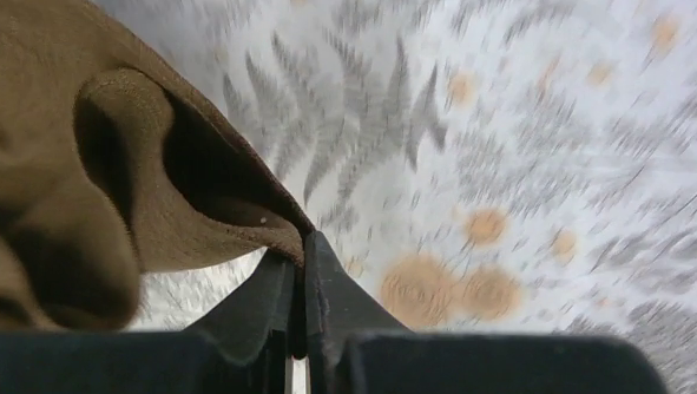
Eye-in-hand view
In this image, the depth of the spot at pixel [208, 59] is roughly 29.6 centimetres.
The distance from the camera to the spot at pixel [268, 212] is 17.0 centimetres.
In camera coordinates, the spot at pixel [432, 159] has a depth of 30.1 centimetres.
The camera is separated from the spot at pixel [454, 37] by 29.7 centimetres.
